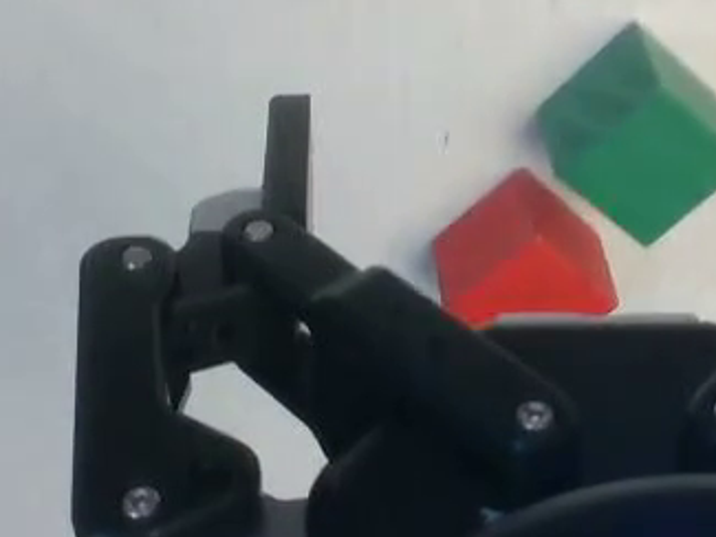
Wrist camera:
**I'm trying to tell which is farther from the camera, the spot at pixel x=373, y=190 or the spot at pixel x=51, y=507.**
spot at pixel x=51, y=507

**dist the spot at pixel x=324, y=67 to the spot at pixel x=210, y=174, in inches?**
2.6

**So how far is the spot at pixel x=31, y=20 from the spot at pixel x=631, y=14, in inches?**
8.7

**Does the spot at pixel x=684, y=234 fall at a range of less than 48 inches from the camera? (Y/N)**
Y

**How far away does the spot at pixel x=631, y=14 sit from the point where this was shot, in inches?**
19.6

